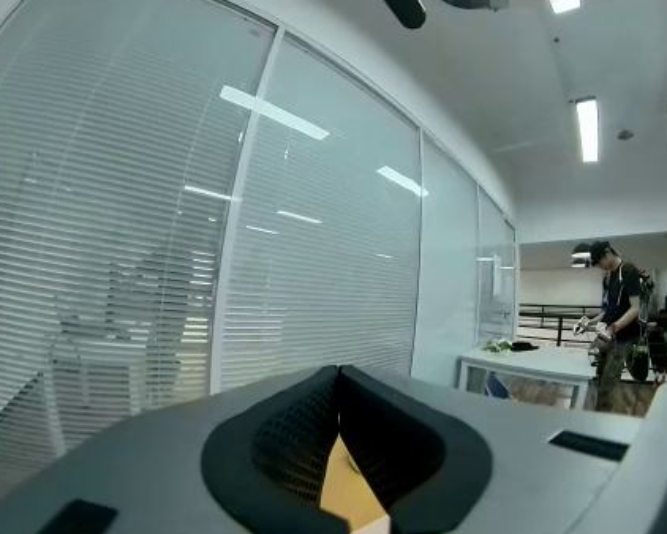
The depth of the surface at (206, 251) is 27.5 inches.
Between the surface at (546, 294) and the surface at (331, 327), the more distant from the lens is the surface at (546, 294).
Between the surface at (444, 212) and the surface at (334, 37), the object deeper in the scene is the surface at (444, 212).
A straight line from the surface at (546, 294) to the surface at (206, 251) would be 239.1 inches long.
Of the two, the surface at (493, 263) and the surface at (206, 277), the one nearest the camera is the surface at (206, 277).
